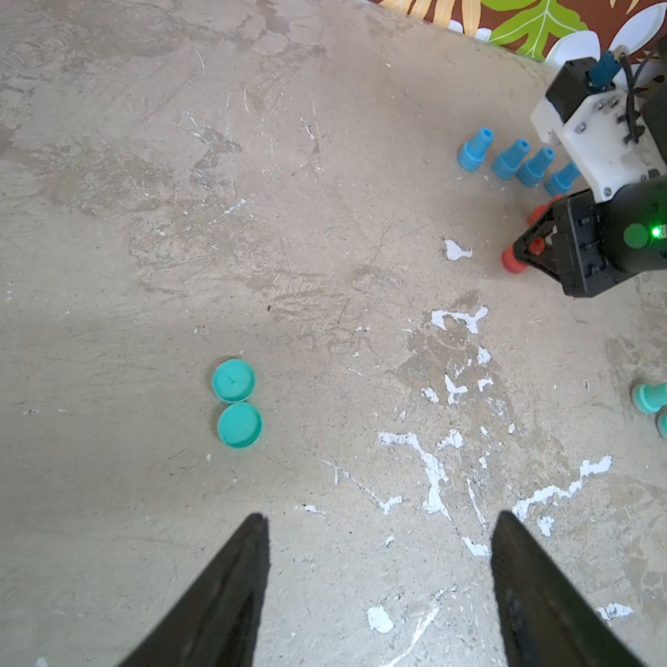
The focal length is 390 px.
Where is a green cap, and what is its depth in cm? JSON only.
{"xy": [242, 421], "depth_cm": 24.0}
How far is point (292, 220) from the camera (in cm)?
31.3
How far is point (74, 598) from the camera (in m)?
0.188
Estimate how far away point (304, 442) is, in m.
0.253
